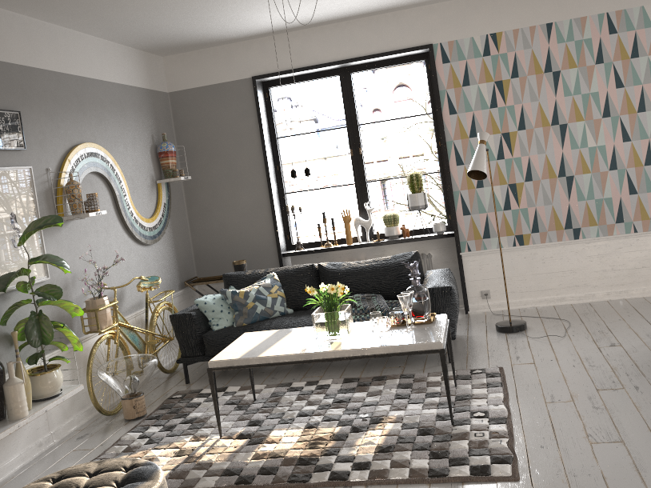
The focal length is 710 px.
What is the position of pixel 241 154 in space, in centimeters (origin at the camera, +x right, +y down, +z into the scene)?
(-86, -92, 725)

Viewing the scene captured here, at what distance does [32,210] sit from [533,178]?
441 centimetres

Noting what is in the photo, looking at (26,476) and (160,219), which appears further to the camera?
(160,219)

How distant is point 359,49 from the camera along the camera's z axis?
22.5 feet

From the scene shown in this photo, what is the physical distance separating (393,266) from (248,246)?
1972mm

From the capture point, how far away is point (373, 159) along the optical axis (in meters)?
37.9

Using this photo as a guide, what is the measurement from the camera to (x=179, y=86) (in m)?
7.29

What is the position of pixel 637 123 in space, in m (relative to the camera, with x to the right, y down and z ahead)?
(2.83, -1.10, 6.45)

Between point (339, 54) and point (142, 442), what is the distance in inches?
162

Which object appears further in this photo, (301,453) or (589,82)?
(589,82)

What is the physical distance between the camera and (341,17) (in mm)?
6651

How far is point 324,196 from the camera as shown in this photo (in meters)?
38.7

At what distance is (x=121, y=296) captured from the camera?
596 cm

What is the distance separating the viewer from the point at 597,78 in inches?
254

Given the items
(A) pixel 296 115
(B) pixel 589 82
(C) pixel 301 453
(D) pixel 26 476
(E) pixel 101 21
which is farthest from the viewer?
(A) pixel 296 115

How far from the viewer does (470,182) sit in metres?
6.81

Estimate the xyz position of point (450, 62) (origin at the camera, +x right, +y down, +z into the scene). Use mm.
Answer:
(1197, -1741, 6706)

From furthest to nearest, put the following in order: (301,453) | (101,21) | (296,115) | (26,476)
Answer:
(296,115), (101,21), (26,476), (301,453)

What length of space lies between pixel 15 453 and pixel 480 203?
4490 millimetres

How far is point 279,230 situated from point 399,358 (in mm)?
2172

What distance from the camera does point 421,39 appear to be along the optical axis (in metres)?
6.73

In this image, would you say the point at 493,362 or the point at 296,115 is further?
the point at 296,115

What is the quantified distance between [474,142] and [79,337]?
3946 millimetres
